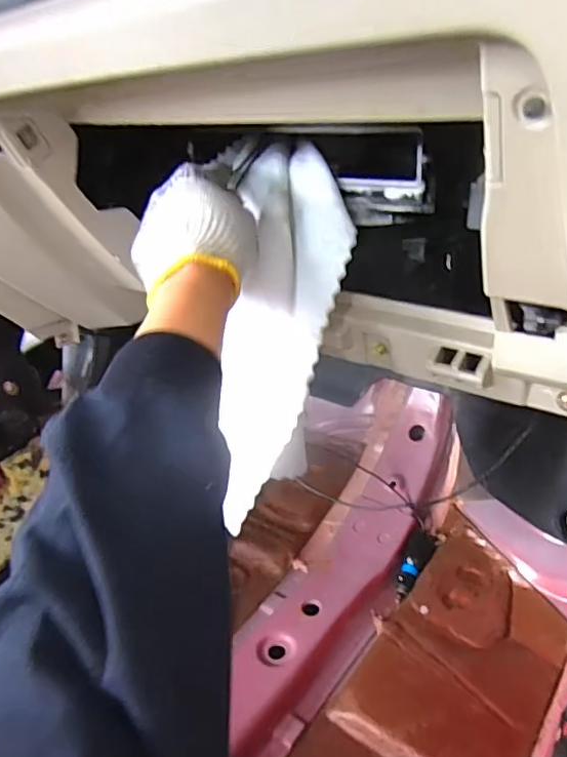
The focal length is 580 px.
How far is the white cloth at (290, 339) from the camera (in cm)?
50.9
